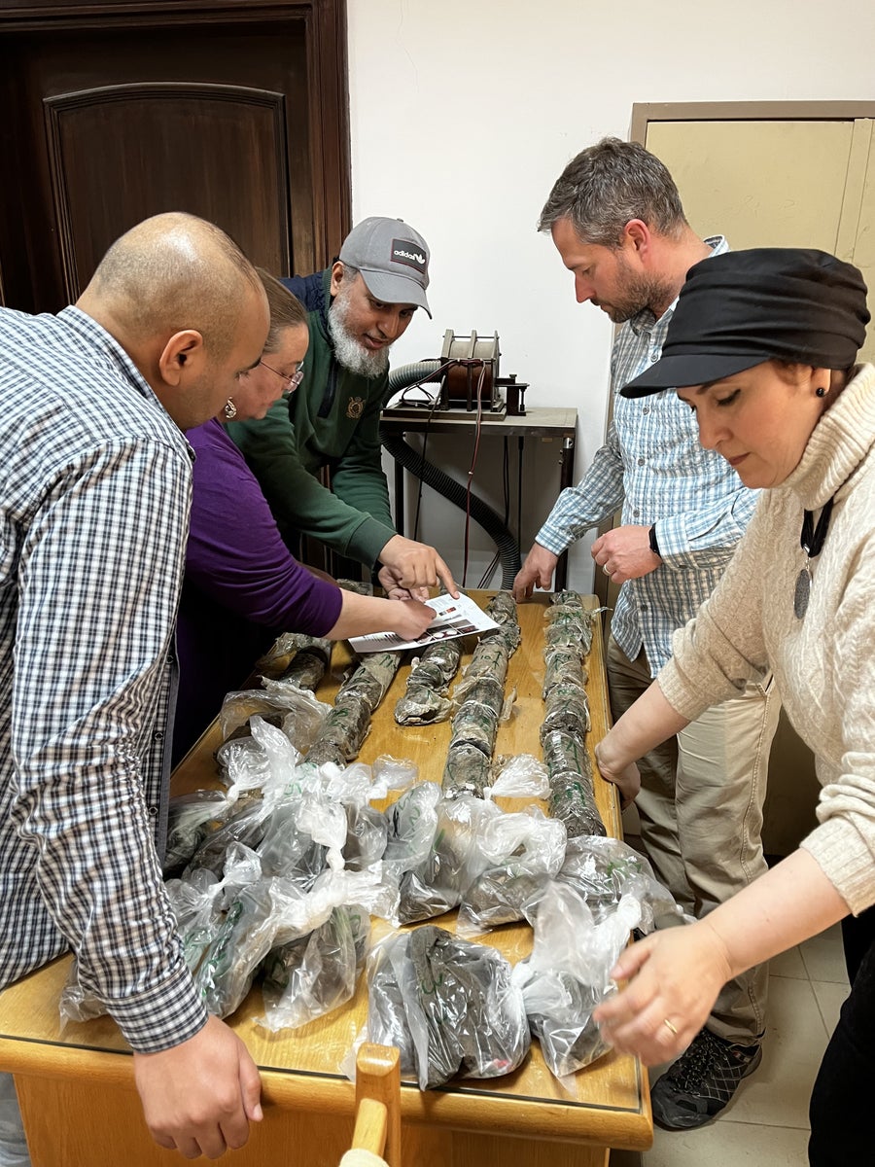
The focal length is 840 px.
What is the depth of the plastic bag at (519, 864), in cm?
110.7
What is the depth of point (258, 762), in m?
1.351
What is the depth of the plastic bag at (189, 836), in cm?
122.9
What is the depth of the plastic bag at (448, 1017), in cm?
91.6
